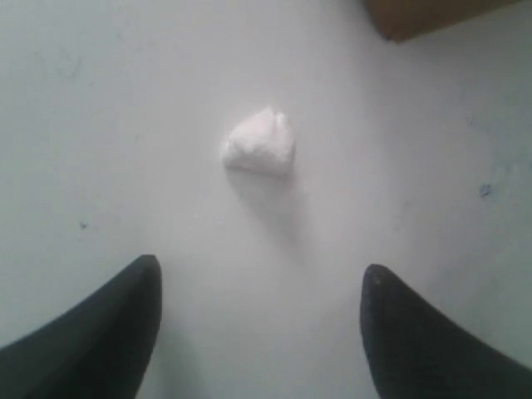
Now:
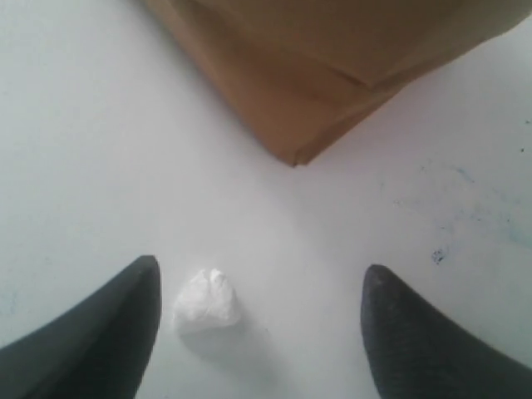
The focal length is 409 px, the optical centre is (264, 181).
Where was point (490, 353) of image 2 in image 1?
on the gripper
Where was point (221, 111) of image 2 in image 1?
out of view
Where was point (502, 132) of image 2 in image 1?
out of view
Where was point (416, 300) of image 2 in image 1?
on the gripper
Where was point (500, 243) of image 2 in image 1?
out of view
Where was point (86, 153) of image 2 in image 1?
out of view
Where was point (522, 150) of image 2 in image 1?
out of view
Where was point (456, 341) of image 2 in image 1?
on the gripper
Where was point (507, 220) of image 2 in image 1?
out of view
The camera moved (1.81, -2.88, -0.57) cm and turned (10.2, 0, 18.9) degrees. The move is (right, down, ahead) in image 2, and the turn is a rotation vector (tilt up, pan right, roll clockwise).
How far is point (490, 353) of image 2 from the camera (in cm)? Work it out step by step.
Same point in image 1: it moves with the camera, so can't triangulate
Depth by eye ≈ 7.7 cm
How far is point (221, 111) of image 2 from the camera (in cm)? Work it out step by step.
Same point in image 1: out of view, so can't triangulate
Depth by eye ≈ 17.6 cm
